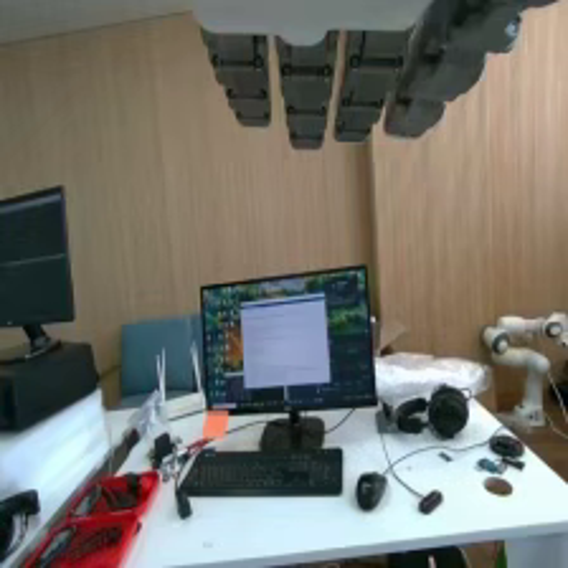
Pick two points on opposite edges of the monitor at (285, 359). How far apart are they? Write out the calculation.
Real size ≈ 53.1 cm
Opposite edges: (206, 365), (371, 353)
Apparent size = √((371 - 206)² + (365 - 353)²) = 165 px
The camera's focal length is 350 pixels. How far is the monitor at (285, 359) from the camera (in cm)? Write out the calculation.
Distance from the camera = focal length · real size / apparent size = 350 · 53.1 / 165 = 112.6 cm
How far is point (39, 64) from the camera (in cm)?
259.4
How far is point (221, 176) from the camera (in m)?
2.64
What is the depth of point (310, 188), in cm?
264.3
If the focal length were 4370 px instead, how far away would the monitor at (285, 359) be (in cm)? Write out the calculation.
Distance from the camera = focal length · real size / apparent size = 4370 · 53.1 / 165 = 1406.3 cm
